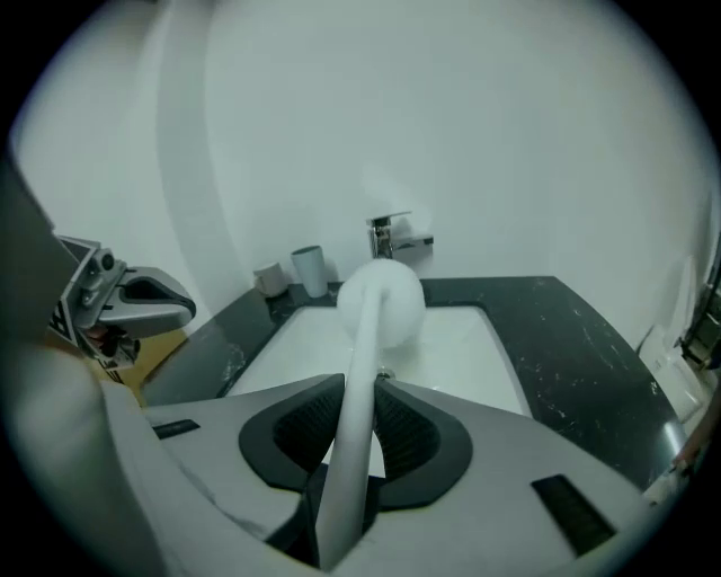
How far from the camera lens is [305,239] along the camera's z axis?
495mm

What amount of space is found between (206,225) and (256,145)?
0.327 meters

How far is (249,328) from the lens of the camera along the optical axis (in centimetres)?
38.6

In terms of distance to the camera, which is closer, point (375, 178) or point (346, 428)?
point (346, 428)

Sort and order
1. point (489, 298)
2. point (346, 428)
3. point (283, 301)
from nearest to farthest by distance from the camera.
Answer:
point (346, 428) < point (489, 298) < point (283, 301)

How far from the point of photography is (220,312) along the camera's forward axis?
0.491 meters

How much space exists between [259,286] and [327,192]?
0.342m

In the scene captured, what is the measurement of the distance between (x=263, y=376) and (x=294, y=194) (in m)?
0.460

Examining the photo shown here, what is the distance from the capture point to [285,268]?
55.9 centimetres

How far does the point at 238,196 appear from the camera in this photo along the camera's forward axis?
0.458 m

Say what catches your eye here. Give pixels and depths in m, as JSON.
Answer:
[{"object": "brush handle", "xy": [358, 411], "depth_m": 0.093}]

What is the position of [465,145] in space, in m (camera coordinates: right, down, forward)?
(0.251, -0.339, 0.299)

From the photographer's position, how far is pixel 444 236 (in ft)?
1.366

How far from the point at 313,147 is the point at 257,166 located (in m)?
0.191

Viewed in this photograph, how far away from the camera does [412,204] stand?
0.396m

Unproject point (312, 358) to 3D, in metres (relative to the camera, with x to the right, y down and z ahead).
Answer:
(-0.090, 0.133, 0.295)

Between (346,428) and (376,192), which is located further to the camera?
(376,192)

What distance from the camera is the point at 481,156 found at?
301mm
